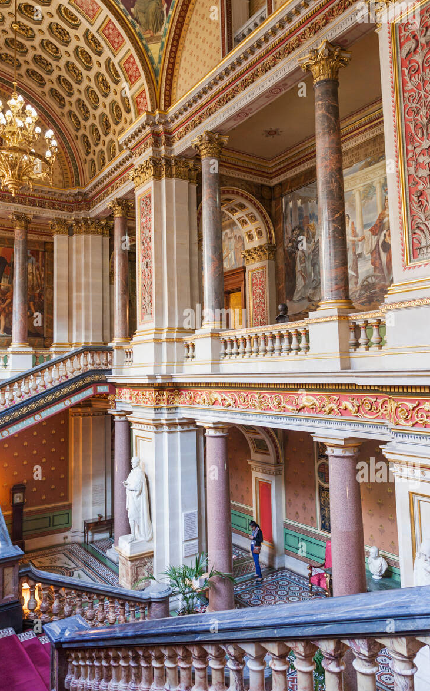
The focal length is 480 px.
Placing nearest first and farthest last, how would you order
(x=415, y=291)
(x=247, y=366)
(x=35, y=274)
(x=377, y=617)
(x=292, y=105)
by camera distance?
(x=377, y=617)
(x=415, y=291)
(x=247, y=366)
(x=292, y=105)
(x=35, y=274)

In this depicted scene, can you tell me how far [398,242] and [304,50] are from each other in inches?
147

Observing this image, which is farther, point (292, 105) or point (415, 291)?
point (292, 105)

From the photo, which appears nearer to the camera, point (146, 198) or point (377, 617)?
point (377, 617)

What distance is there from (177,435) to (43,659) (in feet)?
19.8

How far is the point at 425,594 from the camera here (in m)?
1.82

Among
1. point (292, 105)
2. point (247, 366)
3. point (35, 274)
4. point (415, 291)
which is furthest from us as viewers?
point (35, 274)

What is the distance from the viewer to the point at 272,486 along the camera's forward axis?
13.3m

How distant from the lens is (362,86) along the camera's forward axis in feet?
30.2

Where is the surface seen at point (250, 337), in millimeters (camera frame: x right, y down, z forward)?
(622, -142, 8384)

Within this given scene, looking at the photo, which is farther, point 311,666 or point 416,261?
point 416,261

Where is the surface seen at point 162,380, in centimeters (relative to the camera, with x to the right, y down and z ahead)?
(-111, 75, 1023)

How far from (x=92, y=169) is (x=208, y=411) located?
9400 mm

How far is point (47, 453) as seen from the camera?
51.6 feet

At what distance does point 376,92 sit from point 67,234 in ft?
32.2

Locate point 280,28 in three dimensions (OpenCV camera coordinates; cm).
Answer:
(102, -492, 754)

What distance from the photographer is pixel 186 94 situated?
9967mm

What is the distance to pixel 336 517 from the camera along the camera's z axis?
20.7 ft

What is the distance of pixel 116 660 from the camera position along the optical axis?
369cm

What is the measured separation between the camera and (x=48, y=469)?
15.7m

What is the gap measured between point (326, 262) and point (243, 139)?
601cm

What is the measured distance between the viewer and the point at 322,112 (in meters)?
6.78

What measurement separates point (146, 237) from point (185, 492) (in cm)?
576
